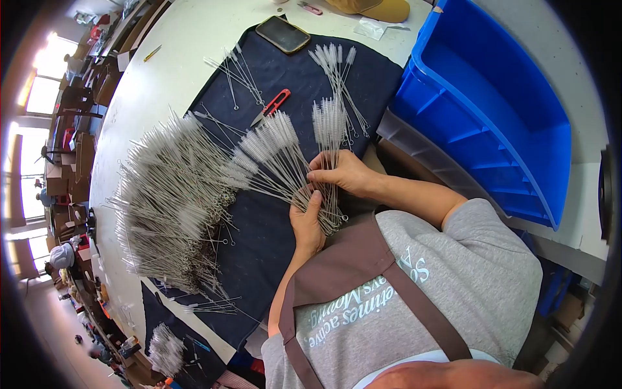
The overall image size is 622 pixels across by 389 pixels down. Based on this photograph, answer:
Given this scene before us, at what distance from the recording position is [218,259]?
1.525ft

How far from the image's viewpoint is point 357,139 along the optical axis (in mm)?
405

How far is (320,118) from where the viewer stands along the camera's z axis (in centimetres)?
29.8

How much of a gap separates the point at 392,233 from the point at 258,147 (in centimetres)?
24.8

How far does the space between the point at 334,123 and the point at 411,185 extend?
203 mm

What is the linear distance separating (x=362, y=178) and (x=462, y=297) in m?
0.222

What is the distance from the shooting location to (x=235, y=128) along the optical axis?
1.434 ft

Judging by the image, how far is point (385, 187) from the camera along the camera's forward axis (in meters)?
0.302

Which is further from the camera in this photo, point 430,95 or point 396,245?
point 430,95

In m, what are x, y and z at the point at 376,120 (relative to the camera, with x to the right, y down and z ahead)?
(0.140, -0.161, 0.398)

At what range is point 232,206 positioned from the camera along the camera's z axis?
45.1 cm

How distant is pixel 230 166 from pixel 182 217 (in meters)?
0.158

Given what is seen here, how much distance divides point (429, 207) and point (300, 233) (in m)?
0.234

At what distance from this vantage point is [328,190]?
0.359m

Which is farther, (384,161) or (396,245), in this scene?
(384,161)

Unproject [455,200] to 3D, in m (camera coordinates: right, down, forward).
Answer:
(0.253, 0.012, 0.285)

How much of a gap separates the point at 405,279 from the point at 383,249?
0.182 feet

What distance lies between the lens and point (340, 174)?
314 millimetres

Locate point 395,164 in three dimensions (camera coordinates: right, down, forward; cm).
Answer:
(43.5, -15.1, 96.0)

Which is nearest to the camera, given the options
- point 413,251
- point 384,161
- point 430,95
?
point 413,251

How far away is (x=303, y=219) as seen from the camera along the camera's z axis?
0.351 metres

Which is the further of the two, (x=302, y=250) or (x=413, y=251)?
(x=302, y=250)

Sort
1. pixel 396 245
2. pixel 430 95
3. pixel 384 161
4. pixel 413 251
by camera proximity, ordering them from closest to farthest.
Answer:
pixel 413 251 < pixel 396 245 < pixel 430 95 < pixel 384 161
